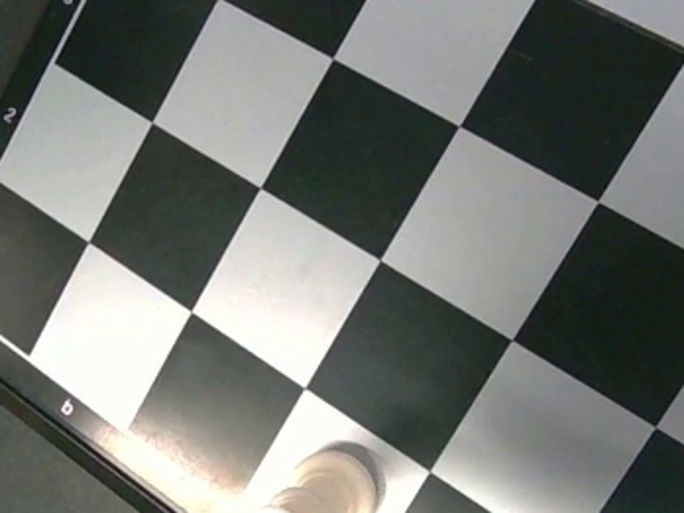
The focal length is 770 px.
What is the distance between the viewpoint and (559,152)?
0.153 metres

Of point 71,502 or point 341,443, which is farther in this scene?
point 71,502

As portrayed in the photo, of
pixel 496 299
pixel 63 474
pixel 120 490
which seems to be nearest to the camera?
pixel 496 299

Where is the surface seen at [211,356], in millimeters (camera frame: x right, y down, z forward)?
(-29, 22, 170)

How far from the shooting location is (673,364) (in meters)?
0.143

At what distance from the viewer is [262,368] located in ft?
0.545

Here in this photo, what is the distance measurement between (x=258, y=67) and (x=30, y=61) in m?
0.060

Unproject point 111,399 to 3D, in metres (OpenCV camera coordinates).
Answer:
(-0.053, 0.033, 0.176)

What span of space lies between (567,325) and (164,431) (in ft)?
0.298

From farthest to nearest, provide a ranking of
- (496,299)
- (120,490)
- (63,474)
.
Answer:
1. (63,474)
2. (120,490)
3. (496,299)

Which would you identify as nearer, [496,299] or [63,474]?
[496,299]

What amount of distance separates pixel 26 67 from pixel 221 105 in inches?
2.11

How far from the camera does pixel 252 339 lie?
0.550ft

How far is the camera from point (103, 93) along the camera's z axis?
18.4 centimetres

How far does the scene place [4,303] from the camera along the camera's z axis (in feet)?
0.613

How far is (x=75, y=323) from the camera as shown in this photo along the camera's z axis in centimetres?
18.1

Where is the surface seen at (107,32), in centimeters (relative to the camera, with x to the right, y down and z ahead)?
(-5.5, -5.2, 18.5)

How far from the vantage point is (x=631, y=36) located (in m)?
0.152

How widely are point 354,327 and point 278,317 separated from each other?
0.057 ft

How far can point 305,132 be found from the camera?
16.9cm

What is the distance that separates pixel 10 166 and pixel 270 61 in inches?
2.77

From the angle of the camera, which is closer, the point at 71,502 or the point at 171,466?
the point at 171,466

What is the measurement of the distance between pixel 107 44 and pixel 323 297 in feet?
0.264
